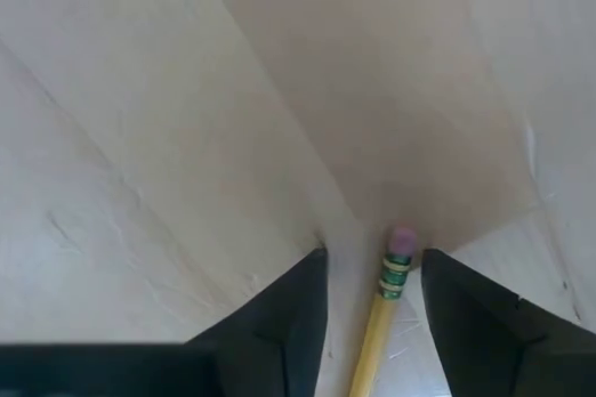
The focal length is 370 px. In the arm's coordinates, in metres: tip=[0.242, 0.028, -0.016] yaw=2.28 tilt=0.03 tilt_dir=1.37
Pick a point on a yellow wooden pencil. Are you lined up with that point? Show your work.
Yellow wooden pencil: pixel (380, 331)
Going straight down, the gripper lands at: (378, 268)
Offset right in the picture ≈ 0.001 m
Offset up in the picture ≈ -0.018 m
Picture right, in the arm's axes = (cos(yaw), sin(yaw)) = (cos(2.28), sin(2.28)) = (-0.651, 0.759)
Picture up, in the arm's axes = (-sin(yaw), cos(yaw)) = (-0.759, -0.651)
Move = offset right · picture right + offset up · picture up = 0.001 · (-0.651, 0.759) + (-0.018) · (-0.759, -0.651) = (0.013, 0.012) m
New position = tip + move = (0.242, 0.028) + (0.013, 0.012) = (0.255, 0.040) m
Length of the move = √(0.013² + 0.012²) = 0.018 m
Lined up (within 0.02 m)? 0.018 < 0.02, so yes
